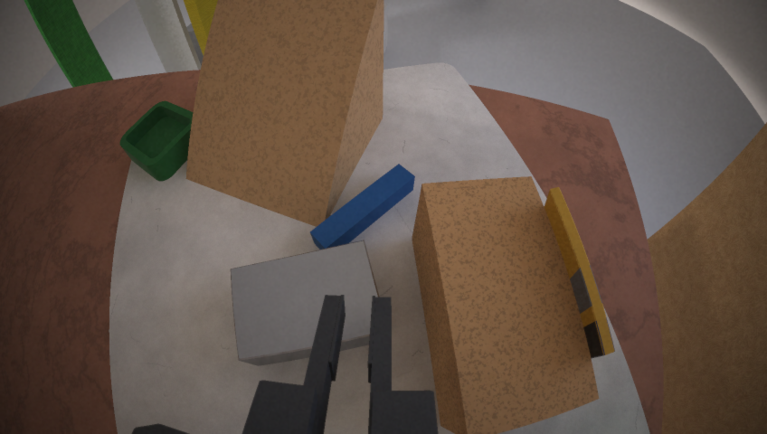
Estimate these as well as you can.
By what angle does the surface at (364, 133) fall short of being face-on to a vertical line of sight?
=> About 90°.
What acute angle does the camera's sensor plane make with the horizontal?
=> About 31°.
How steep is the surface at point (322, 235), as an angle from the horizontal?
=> About 1°.
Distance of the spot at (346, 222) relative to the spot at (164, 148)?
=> About 0.179 m.
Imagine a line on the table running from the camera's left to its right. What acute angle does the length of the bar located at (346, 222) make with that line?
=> About 44°.
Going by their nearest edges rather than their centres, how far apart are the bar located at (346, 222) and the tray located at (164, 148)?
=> About 0.153 m.
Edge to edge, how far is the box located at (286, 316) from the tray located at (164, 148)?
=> About 0.137 m.
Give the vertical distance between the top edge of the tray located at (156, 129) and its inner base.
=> About 0.015 m.
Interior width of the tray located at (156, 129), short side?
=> About 0.051 m.
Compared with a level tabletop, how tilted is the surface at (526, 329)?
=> About 0°.
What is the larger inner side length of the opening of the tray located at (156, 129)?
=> About 0.068 m.
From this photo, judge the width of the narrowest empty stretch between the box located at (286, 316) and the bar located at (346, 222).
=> About 0.007 m.
